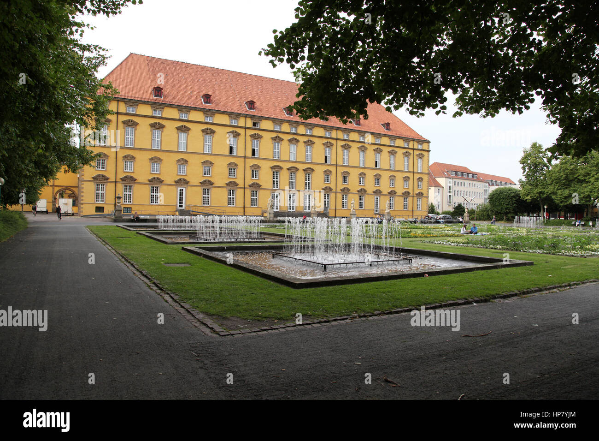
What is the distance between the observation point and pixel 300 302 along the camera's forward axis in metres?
7.84

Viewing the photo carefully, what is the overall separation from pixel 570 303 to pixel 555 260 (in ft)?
27.1

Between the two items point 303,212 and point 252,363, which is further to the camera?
point 303,212

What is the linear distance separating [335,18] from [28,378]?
830cm

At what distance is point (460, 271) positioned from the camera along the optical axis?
12.0 m

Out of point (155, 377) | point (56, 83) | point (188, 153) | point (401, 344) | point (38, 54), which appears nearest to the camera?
point (155, 377)

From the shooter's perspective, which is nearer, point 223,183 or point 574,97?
point 574,97

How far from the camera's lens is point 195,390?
4.12 meters

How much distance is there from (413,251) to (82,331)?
47.5ft

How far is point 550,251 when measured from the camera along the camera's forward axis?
61.0 feet

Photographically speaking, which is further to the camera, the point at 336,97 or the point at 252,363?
the point at 336,97

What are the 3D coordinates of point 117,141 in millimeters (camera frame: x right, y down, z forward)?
(-23202, -10028, 50000)

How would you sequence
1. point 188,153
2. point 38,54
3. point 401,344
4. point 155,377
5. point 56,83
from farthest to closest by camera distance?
point 188,153 > point 56,83 > point 38,54 > point 401,344 > point 155,377

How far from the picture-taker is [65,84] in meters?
10.1

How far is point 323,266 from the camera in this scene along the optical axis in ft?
43.3

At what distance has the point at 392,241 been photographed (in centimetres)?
2383

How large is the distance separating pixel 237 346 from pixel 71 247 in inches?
560

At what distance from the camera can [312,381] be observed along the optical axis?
14.4ft

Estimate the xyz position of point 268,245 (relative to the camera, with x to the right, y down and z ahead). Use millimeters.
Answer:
(-1426, 1169, 18234)

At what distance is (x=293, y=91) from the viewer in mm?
66188

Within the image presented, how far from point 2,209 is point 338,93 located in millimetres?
30384

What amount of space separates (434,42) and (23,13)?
323 inches

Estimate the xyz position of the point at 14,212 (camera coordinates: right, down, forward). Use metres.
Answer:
(-21.12, -0.56, 28.98)
